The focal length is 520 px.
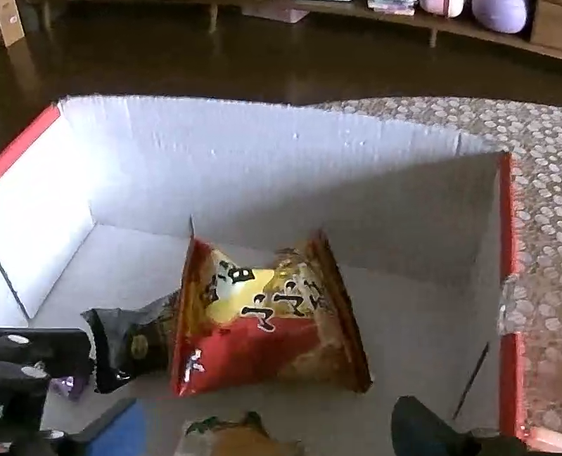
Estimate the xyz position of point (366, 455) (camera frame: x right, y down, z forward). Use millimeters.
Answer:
(45, 116, 250)

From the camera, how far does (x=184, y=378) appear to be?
0.761 ft

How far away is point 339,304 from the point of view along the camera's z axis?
27.2 cm

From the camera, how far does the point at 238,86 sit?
5.149 ft

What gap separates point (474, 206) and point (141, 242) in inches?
8.93

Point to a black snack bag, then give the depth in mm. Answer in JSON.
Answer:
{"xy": [127, 340], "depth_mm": 275}

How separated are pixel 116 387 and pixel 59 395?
0.04 meters

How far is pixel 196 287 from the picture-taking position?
266mm

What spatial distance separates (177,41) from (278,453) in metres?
1.85

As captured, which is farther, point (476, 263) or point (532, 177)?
point (532, 177)

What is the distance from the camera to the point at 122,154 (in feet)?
1.11

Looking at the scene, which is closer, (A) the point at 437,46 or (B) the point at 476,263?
(B) the point at 476,263

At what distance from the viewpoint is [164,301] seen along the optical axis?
0.30 m

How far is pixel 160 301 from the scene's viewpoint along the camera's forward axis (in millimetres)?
301

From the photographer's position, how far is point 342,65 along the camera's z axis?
1.63 m

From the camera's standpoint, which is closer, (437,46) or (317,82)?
(317,82)

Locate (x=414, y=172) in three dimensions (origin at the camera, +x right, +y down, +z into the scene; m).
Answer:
(0.074, -0.032, 0.288)

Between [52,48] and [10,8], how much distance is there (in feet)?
1.19
